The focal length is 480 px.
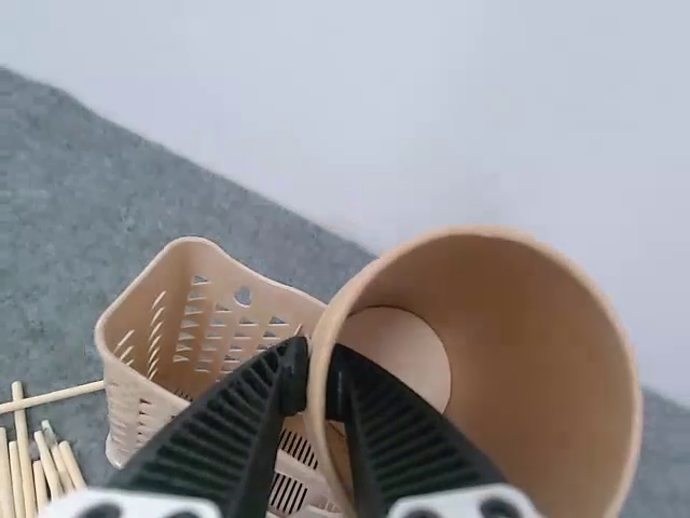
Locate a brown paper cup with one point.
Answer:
(506, 366)

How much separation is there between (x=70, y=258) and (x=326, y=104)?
234mm

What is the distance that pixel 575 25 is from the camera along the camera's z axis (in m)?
0.33

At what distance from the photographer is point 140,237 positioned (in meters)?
0.40

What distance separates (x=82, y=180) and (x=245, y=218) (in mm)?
136

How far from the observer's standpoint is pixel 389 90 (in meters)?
0.39

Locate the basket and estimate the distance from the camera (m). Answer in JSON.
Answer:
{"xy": [194, 313], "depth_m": 0.281}

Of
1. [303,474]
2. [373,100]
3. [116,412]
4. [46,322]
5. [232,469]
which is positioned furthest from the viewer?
[373,100]

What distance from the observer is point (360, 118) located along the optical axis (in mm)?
411

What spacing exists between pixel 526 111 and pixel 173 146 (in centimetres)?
32.1

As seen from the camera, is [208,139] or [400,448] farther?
[208,139]

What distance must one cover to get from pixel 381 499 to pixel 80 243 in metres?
0.37

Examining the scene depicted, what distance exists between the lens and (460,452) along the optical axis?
0.286 feet

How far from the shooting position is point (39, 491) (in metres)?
0.28

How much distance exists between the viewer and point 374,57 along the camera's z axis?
1.224ft

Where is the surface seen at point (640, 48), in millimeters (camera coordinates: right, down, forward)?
(193, -143, 329)

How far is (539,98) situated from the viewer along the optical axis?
1.203 ft

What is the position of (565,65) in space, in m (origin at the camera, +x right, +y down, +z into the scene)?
(0.149, -0.138, 0.347)

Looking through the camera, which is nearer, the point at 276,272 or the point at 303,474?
the point at 303,474
